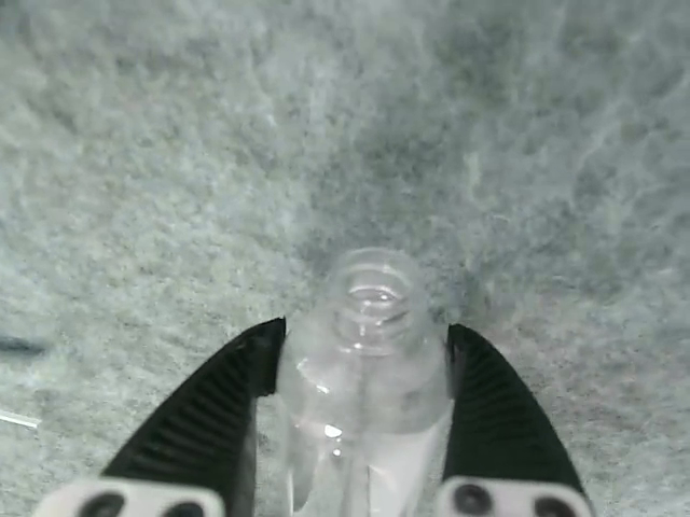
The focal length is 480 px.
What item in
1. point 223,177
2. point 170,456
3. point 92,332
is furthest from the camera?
point 92,332

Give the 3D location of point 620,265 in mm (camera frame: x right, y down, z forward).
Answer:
(68, 2, 125)

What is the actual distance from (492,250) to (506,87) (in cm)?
4.1

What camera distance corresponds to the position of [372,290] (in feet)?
0.405

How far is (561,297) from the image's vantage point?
0.435ft

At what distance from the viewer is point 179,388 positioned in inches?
3.97

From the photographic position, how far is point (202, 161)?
112 mm

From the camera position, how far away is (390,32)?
3.76 inches

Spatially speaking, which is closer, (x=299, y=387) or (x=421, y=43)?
(x=421, y=43)

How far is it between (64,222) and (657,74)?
14.1 cm

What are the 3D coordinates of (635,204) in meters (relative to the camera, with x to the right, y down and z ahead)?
(0.066, -0.013, 0.115)

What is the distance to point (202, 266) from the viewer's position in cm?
13.1

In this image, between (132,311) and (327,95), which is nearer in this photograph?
(327,95)

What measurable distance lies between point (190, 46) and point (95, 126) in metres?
0.030

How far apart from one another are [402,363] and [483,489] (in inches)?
2.10

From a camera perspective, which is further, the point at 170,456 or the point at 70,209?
the point at 70,209

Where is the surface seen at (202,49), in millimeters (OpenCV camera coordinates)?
(-31, -43, 98)

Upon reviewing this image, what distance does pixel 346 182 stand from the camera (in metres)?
0.114

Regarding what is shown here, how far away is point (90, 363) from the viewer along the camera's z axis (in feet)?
0.517

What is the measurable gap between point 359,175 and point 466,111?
1.07 inches

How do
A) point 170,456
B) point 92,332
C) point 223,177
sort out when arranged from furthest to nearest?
1. point 92,332
2. point 223,177
3. point 170,456

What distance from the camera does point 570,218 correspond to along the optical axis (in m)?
0.118

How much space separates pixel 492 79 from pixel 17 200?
0.117 m
